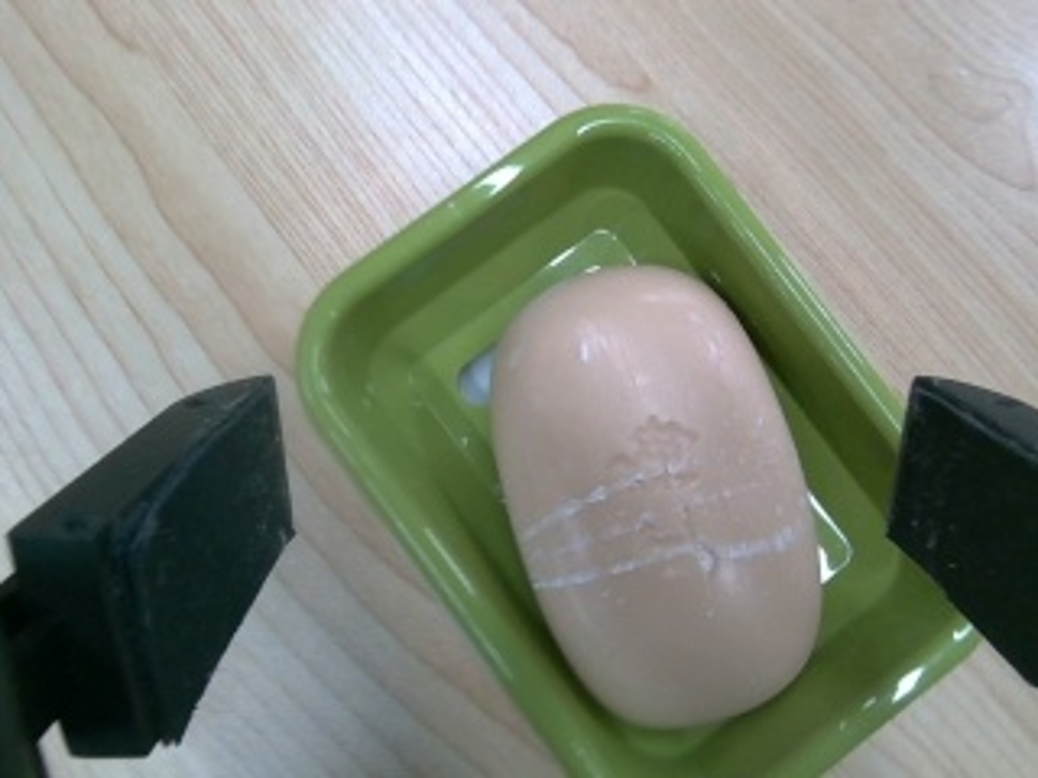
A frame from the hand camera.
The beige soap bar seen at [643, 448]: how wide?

roughly 2.2 inches

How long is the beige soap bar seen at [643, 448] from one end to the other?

roughly 3.5 inches

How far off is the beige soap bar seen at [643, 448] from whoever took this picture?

roughly 5.0 inches

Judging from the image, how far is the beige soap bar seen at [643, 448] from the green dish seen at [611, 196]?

roughly 2.4 inches

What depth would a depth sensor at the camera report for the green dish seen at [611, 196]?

roughly 6.2 inches

